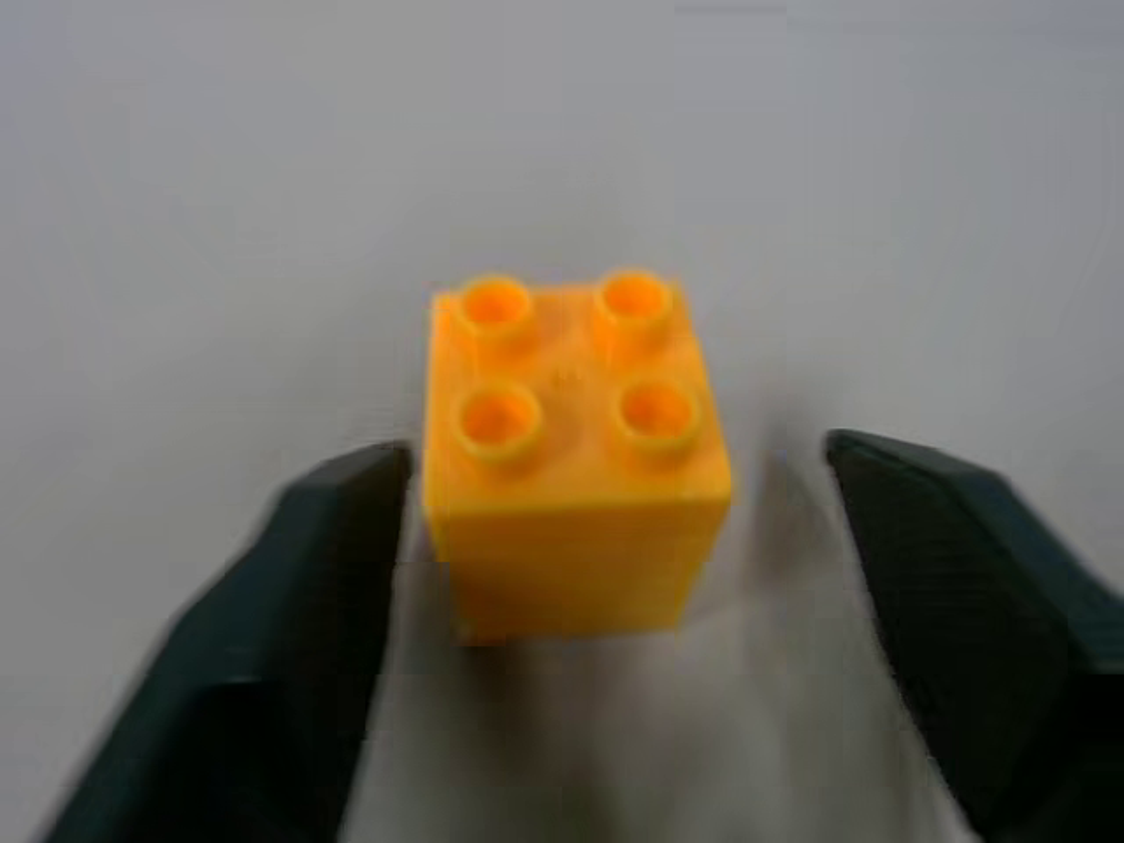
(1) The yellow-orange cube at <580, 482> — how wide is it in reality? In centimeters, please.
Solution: 3.4 centimeters
